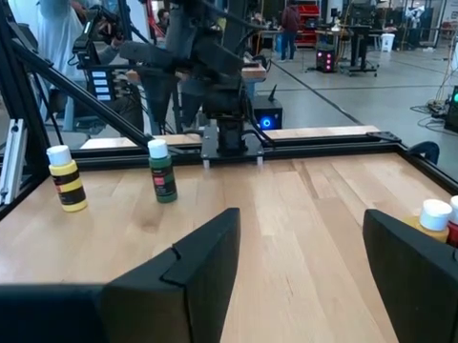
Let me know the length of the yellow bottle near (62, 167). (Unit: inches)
4.0
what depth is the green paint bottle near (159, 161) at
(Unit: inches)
18.5
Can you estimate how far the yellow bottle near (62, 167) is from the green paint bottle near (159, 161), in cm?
13.5
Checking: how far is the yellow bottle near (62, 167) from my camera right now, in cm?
44.5
